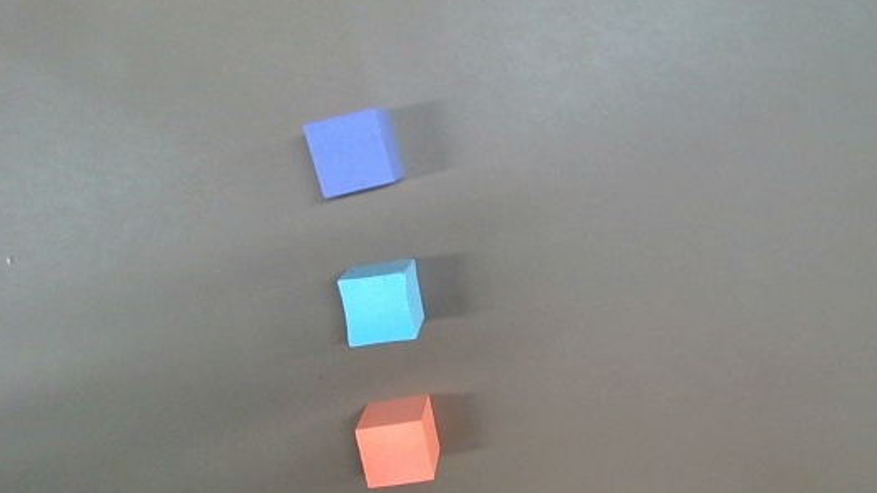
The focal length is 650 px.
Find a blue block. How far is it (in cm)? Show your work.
Pixel: (354, 151)
Edges: (345, 116), (363, 189)
Apparent size = √((363 − 345)² + (189 − 116)²) = 75 px
True size ≈ 5.8 cm
Depth = focal length × true size / apparent size = 650 × 5.8 / 75 = 50.3 cm
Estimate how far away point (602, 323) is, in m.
0.611
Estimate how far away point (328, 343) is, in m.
0.616
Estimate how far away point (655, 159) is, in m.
0.572
